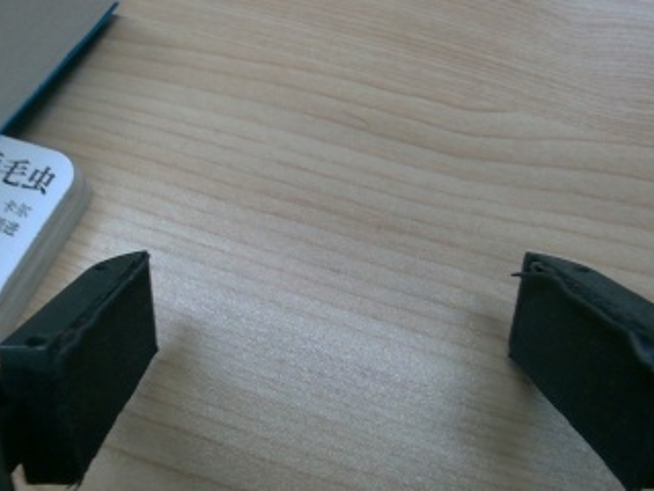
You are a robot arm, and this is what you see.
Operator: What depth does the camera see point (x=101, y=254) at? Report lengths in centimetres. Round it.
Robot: 11 centimetres
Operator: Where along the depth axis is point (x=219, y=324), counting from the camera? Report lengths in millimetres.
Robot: 106 millimetres
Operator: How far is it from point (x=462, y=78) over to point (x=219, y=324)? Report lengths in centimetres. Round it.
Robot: 11 centimetres
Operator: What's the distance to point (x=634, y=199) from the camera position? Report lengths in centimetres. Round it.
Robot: 13 centimetres
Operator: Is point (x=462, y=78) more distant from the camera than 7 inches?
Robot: nope
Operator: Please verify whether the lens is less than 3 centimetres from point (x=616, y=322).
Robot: nope
